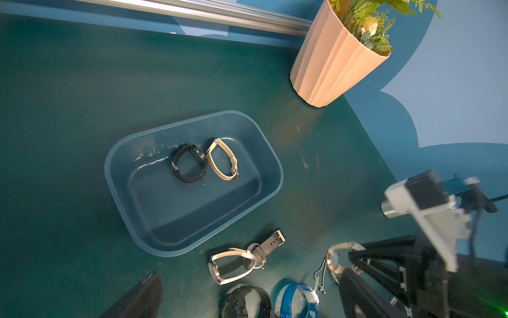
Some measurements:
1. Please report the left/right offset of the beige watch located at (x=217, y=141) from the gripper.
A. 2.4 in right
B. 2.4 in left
B
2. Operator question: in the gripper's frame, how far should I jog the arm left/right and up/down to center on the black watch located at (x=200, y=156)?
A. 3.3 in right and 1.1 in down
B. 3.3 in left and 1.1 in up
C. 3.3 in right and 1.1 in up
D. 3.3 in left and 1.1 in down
D
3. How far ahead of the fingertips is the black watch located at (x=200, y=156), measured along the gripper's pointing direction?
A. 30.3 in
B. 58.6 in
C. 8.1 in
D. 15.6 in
C
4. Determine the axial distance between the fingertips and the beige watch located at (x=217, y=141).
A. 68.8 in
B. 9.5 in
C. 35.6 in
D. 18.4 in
B
